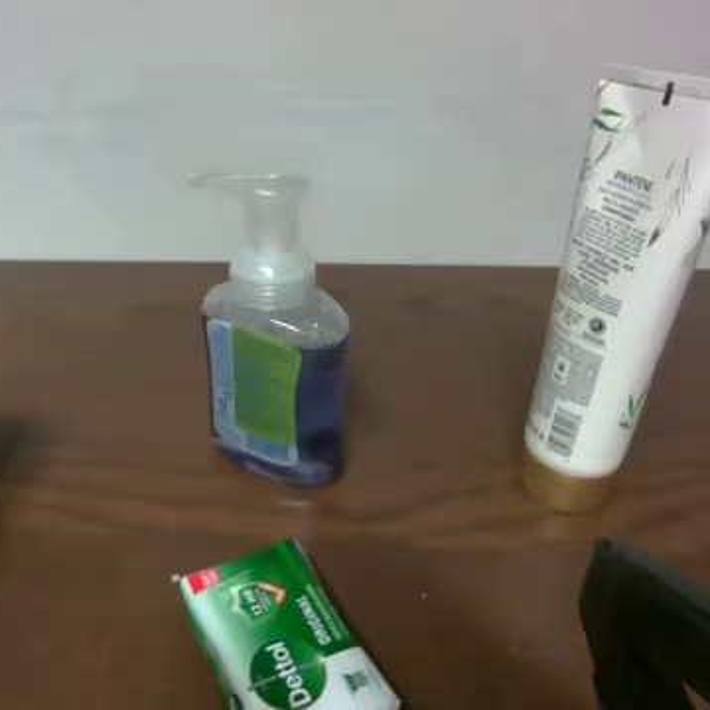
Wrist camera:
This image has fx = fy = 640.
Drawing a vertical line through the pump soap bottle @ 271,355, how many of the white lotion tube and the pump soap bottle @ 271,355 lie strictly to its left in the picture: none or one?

None.

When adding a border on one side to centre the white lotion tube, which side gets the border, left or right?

Right.

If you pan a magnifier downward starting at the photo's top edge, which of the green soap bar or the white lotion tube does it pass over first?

The white lotion tube.

